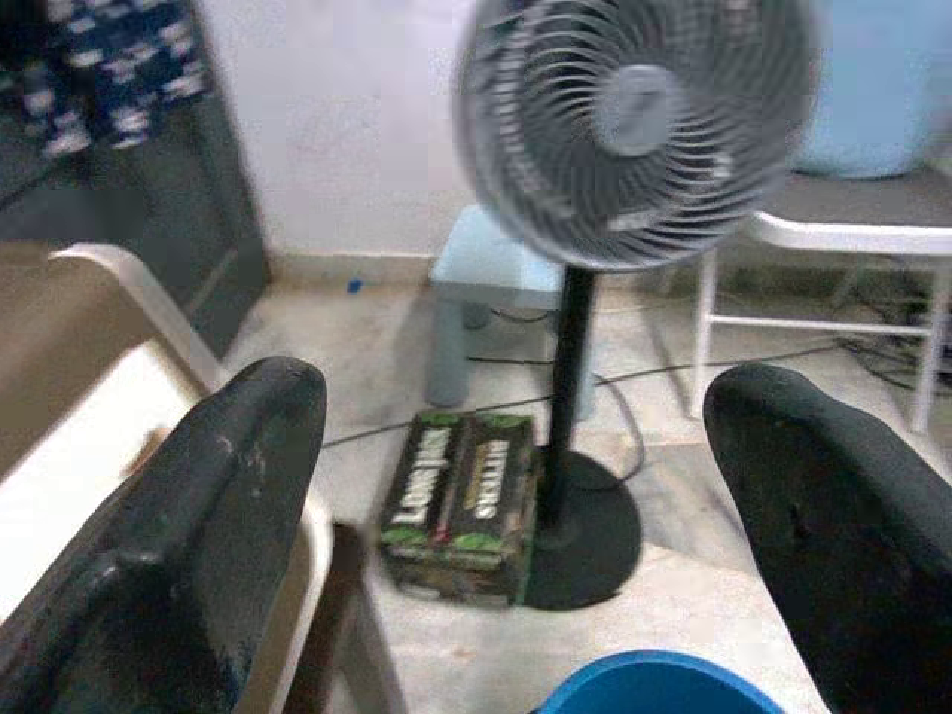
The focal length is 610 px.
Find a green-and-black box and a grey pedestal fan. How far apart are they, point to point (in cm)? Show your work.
Green-and-black box: at (460, 500), depth ≈ 78.9 cm
Grey pedestal fan: at (638, 127), depth ≈ 43.5 cm
Difference in the image plane ≈ 37.8 cm
Depth difference = 78.9 − 43.5 = 35.4 cm
Straight-line distance = √(difference in the image plane² + depth difference²) = √(37.8² + 35.4²) = 51.8 cm
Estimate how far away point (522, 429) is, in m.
0.866
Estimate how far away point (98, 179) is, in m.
0.847
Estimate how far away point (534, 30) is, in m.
0.414
